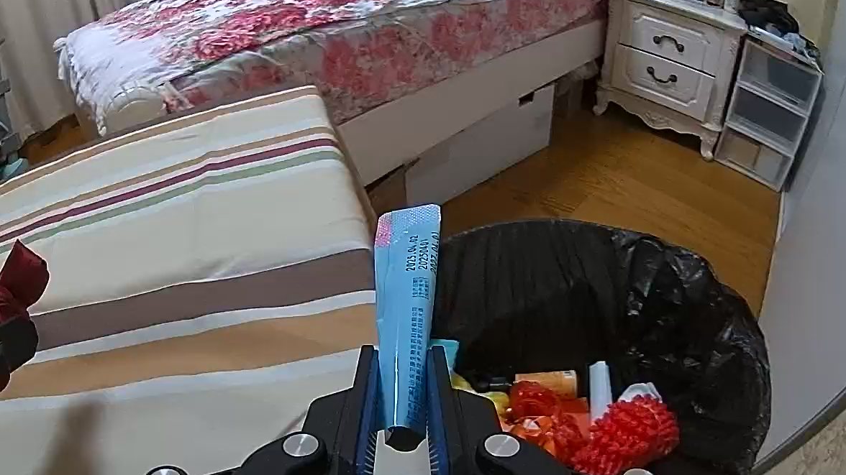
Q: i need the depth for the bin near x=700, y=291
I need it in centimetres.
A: roughly 26.8 cm
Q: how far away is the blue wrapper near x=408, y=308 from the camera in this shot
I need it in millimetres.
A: roughly 128 mm
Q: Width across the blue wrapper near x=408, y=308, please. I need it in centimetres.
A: roughly 1.6 cm
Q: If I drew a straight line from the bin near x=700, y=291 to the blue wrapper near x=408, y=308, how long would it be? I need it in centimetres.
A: roughly 25.4 cm
